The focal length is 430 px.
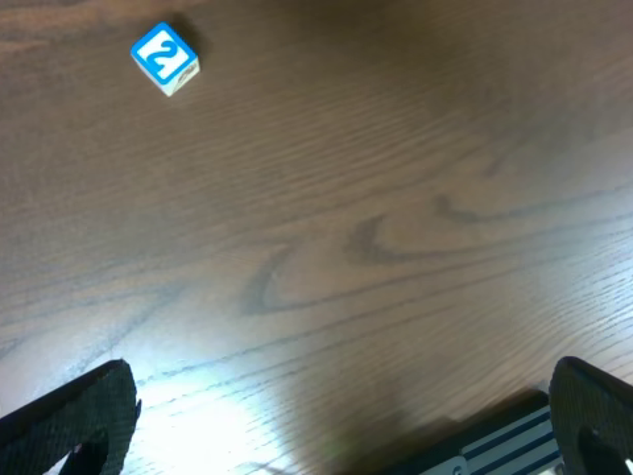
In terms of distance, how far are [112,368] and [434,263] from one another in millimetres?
299

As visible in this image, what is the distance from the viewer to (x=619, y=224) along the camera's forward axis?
0.391m

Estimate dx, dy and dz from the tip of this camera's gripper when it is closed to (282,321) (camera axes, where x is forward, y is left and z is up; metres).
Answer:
(0.238, 0.030, -0.030)

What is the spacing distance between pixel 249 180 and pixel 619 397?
27.8 centimetres

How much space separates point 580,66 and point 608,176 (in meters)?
0.103

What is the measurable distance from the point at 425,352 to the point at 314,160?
18.6 centimetres

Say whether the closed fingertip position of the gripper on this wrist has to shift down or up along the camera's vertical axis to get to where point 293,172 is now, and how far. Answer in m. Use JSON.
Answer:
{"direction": "up", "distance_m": 0.084}

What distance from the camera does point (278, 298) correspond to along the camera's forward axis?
331 millimetres

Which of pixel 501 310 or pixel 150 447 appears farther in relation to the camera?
pixel 501 310

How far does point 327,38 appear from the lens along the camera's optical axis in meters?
0.321

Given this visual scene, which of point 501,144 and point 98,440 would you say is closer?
point 98,440

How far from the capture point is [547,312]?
1.255 feet

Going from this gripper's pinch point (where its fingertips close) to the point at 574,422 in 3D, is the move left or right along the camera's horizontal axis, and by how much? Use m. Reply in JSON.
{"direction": "right", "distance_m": 0.046}

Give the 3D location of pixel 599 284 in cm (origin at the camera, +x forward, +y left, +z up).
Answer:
(39.2, -26.9, -4.4)

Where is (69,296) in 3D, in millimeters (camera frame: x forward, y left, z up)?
(301, 170, -40)

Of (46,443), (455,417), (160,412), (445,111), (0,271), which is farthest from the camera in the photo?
(455,417)

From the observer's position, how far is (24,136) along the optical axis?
0.287 m

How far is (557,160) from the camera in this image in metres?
0.371

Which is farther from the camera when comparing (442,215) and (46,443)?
(442,215)

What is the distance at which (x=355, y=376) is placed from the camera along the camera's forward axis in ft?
1.144

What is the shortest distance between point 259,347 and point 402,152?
190 mm

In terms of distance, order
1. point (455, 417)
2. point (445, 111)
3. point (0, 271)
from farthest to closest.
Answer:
point (455, 417) > point (445, 111) > point (0, 271)

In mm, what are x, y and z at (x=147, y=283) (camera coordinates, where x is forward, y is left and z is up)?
(311, 120, -32)

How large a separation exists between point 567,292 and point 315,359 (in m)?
0.242

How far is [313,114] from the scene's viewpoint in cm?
32.4

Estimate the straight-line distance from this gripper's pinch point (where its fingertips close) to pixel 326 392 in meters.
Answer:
0.266

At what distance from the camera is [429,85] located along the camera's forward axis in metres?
0.341
